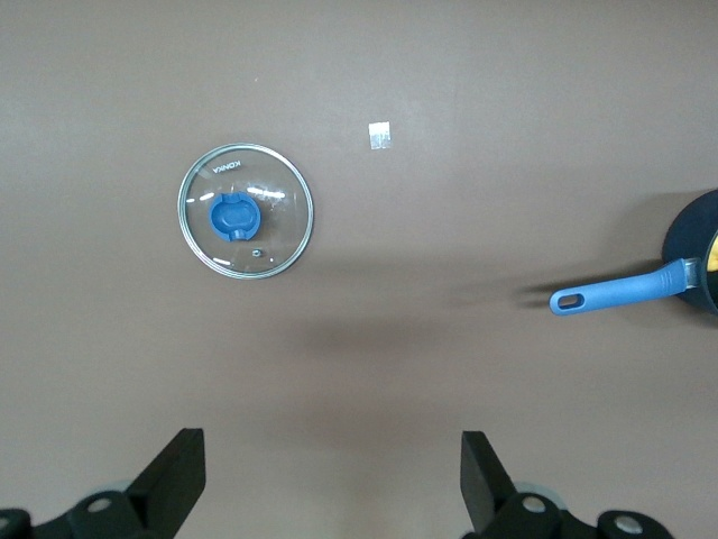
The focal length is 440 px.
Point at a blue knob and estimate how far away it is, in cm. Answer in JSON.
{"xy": [236, 218], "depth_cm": 50.3}
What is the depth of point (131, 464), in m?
0.634
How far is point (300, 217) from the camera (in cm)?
54.7
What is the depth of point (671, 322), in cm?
56.1
